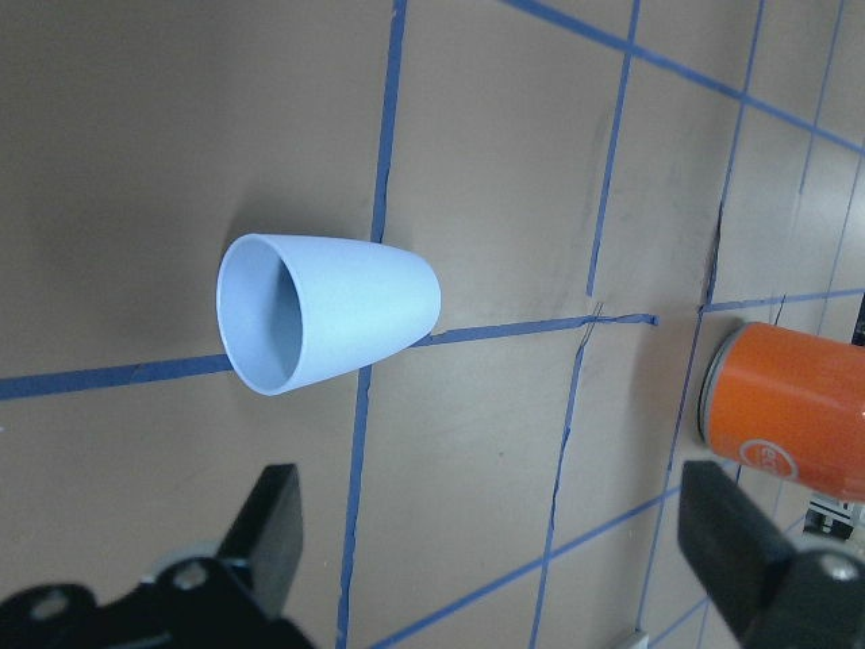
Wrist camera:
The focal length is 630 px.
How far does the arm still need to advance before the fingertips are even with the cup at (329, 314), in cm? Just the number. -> 13.7
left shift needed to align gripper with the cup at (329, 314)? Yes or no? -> Yes.
